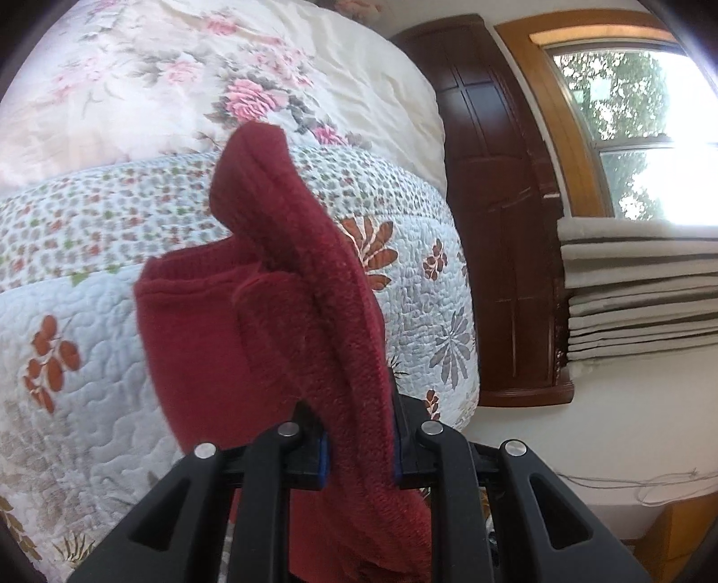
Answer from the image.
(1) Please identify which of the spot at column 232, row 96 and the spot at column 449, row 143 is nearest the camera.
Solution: spot at column 232, row 96
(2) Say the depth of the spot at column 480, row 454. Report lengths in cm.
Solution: 7
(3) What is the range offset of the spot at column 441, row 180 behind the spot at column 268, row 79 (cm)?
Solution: 40
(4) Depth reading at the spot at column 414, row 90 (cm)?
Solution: 69
